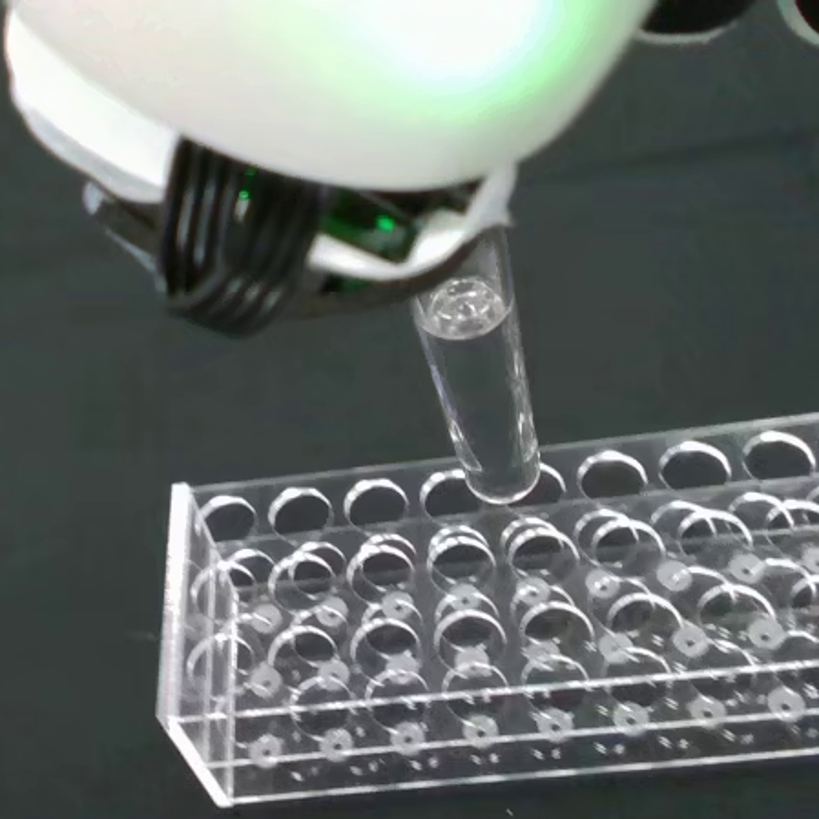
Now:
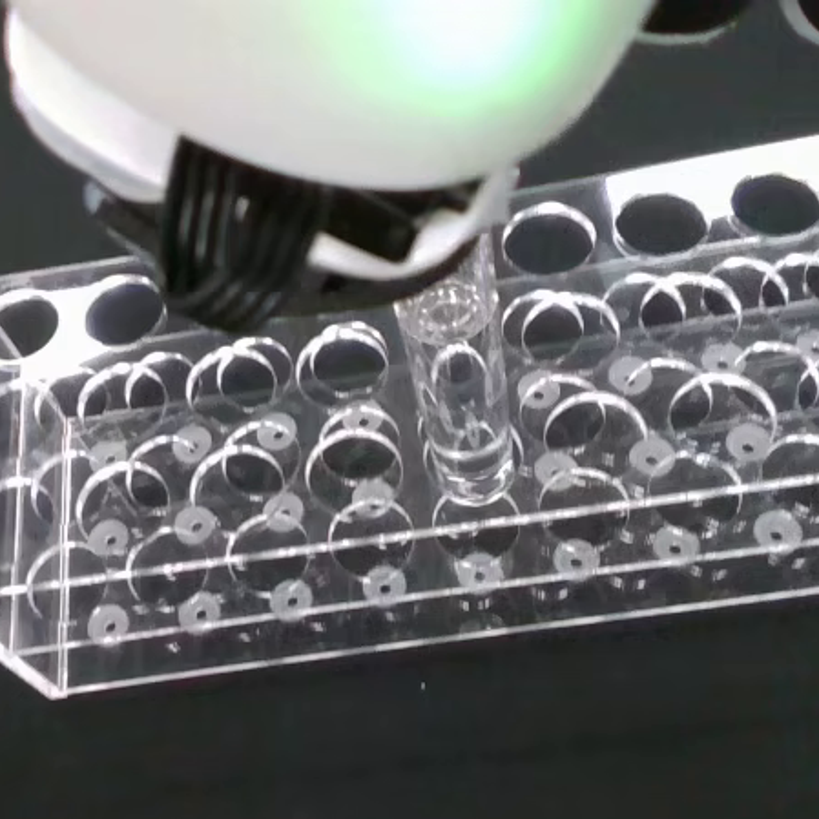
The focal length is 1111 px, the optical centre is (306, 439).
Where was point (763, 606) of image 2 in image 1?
[776, 762]
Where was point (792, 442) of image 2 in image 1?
[795, 635]
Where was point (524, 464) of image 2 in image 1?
[591, 640]
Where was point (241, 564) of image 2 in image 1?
[370, 707]
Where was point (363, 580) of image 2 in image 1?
[467, 724]
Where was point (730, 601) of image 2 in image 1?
[751, 756]
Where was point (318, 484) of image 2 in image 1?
[431, 647]
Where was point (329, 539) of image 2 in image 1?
[444, 690]
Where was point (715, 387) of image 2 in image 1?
[735, 593]
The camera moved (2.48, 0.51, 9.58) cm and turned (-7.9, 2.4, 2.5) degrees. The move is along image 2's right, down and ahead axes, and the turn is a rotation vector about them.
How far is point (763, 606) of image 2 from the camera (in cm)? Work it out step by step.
Same point in image 1: (776, 762)
Lens distortion: small
Without the rotation = (776, 762) rotated by (7.9, -2.4, -2.5) degrees = (719, 579)
Parallax in x = 719 - 763 = -44 px
Pixels from centre = 719 - 306 = 413 px
Depth = (focal length * move right - pixels from centre * move ahead) / parallax = (1111 * 2.48 - 413 * 9.58) / (-44) = (2755.28 - 3956.54) / (-44) = -1201.26 / (-44) = 27.3 cm
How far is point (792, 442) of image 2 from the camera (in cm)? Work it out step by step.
Same point in image 1: (795, 635)
Lens distortion: small
Without the rotation = (795, 635) rotated by (7.9, -2.4, -2.5) degrees = (739, 458)
Parallax in x = 739 - 792 = -53 px
Pixels from centre = 739 - 306 = 433 px
Depth = (focal length * move right - pixels from centre * move ahead) / parallax = (1111 * 2.48 - 433 * 9.58) / (-53) = (2755.28 - 4148.14) / (-53) = -1392.86 / (-53) = 26.3 cm
